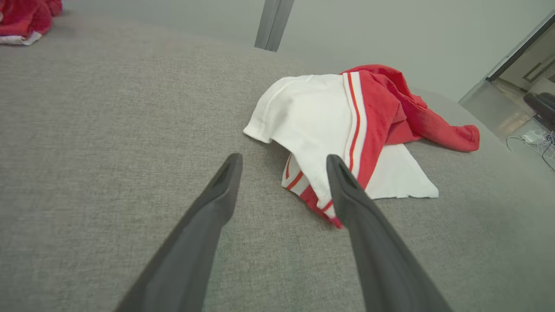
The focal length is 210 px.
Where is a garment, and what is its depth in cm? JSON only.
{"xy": [349, 113], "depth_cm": 19.7}
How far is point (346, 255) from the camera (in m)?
0.156
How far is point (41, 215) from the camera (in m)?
0.112
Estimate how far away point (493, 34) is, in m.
0.770
